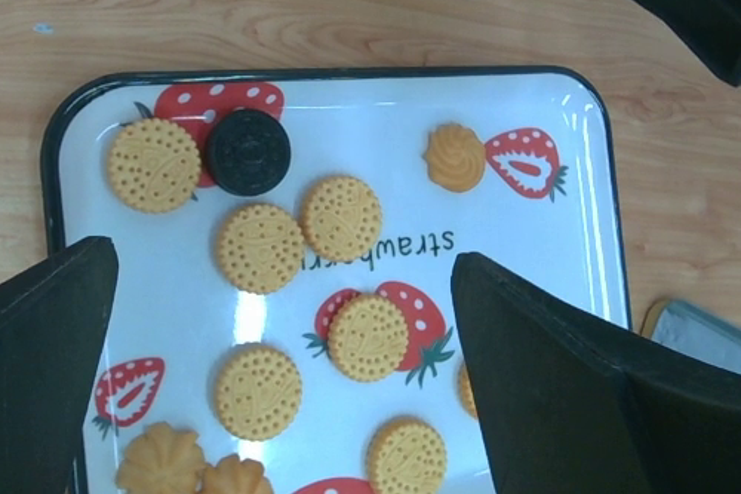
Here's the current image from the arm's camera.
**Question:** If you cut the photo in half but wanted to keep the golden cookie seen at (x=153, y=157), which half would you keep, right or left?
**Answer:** left

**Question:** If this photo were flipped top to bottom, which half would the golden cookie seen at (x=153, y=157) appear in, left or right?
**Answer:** left

